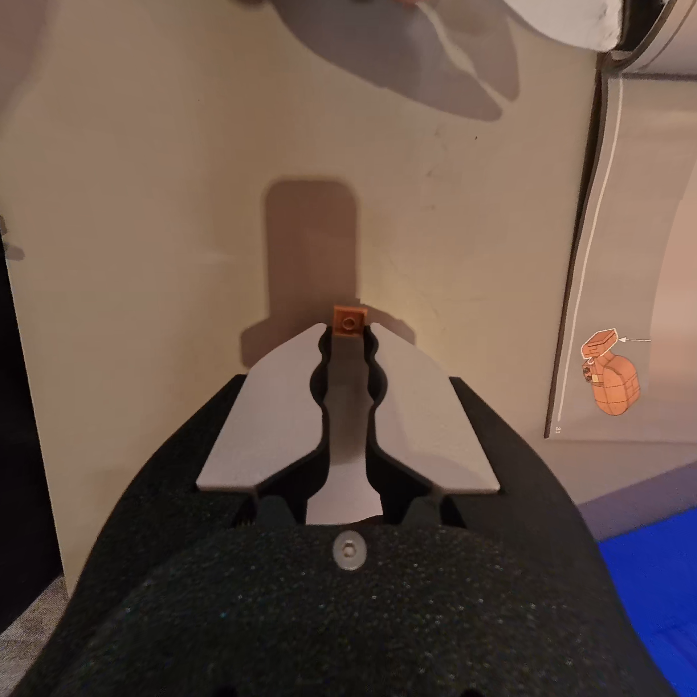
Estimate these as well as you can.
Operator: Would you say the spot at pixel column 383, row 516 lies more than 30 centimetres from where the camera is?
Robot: no
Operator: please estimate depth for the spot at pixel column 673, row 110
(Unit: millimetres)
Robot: It's roughly 140 millimetres from the lens.
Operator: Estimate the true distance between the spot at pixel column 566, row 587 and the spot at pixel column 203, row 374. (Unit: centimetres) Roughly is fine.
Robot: About 17 centimetres apart.
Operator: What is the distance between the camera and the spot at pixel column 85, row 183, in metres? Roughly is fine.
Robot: Approximately 0.15 metres.
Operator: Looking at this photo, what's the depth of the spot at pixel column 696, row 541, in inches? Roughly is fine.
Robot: About 6 inches.
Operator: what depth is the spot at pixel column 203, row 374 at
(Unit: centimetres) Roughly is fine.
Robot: Maybe 17 centimetres.
